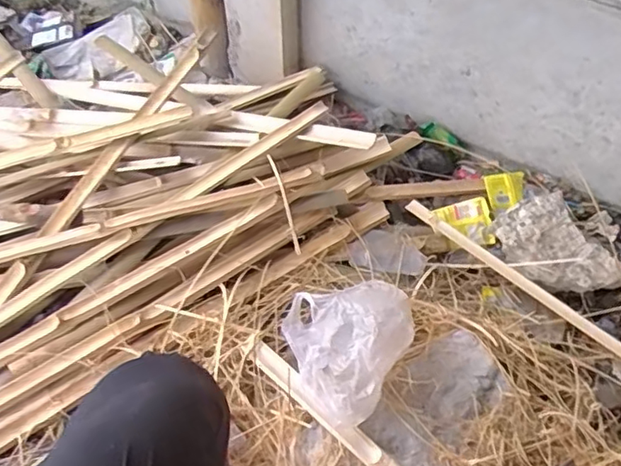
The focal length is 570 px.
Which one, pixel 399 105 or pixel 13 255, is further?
pixel 399 105

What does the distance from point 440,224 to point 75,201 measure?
26.84 inches

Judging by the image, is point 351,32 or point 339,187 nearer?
point 339,187

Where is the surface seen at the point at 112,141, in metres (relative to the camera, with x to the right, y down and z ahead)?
(-0.378, -0.175, 1.105)

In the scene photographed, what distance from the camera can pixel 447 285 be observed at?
105.7cm

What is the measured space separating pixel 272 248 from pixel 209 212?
13.3cm

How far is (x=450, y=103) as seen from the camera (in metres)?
1.196

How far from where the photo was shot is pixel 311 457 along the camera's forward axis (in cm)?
81.5

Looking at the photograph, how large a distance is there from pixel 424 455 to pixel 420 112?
2.408ft

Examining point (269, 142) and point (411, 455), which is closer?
point (411, 455)

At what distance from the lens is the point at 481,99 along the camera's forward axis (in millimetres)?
1157

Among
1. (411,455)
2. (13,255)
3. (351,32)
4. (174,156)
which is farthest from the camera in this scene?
(351,32)

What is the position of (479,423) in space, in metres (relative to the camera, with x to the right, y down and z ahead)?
(0.247, 0.278, 0.816)

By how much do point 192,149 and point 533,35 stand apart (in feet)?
2.244

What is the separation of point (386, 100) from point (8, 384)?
0.940m

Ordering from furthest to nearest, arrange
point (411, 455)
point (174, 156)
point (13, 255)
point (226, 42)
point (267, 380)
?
point (226, 42), point (174, 156), point (13, 255), point (267, 380), point (411, 455)

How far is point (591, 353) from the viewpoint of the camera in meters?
0.970

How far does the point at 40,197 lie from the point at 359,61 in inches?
28.28

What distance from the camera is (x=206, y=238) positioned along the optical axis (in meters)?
1.028

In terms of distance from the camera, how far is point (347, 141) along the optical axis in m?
1.084

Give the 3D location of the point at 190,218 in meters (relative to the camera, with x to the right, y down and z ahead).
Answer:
(-0.217, -0.026, 1.036)

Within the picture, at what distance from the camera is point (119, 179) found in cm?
110.4

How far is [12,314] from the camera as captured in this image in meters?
0.976
